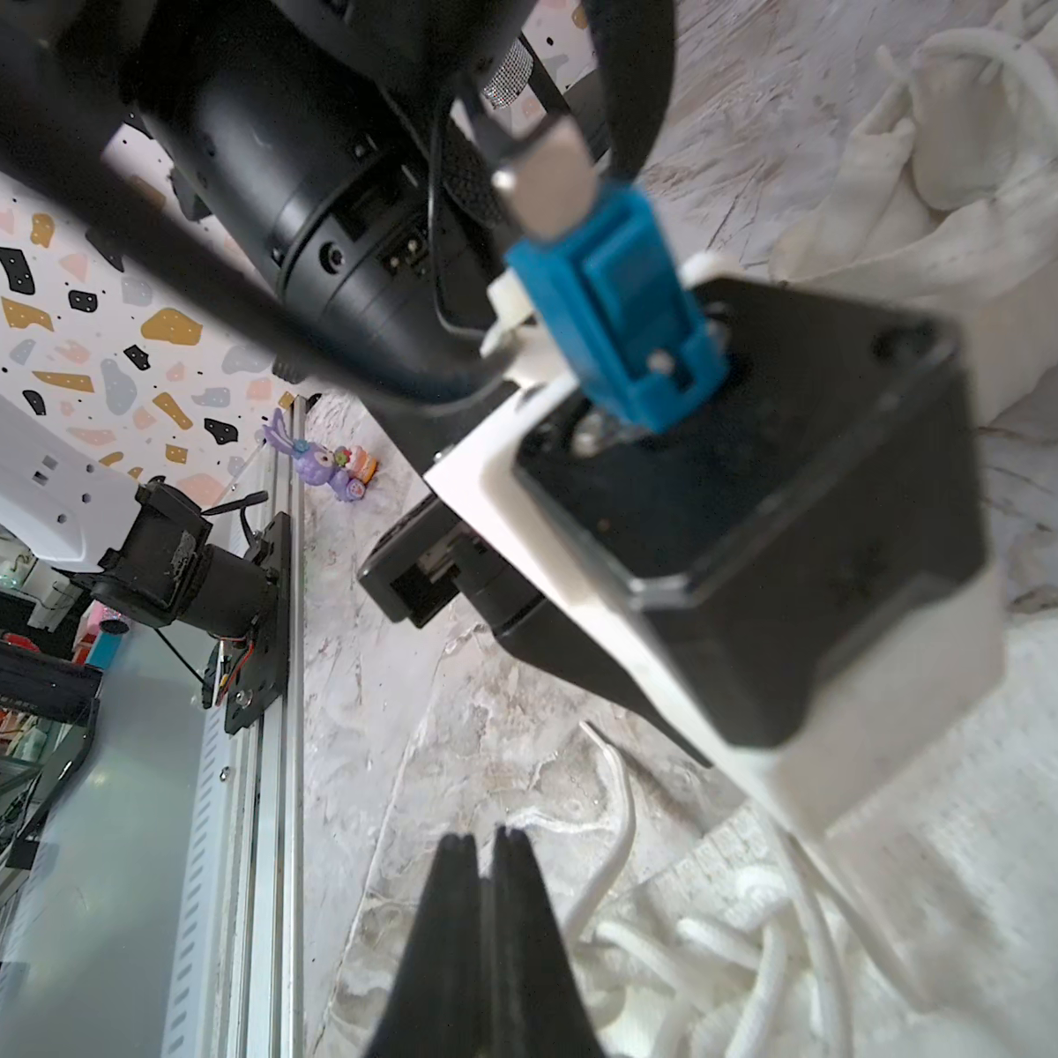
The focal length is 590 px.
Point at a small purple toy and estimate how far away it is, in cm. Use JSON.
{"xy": [343, 468], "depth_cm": 47.7}
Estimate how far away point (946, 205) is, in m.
0.186
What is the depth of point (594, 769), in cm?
23.2
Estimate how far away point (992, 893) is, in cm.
12.0
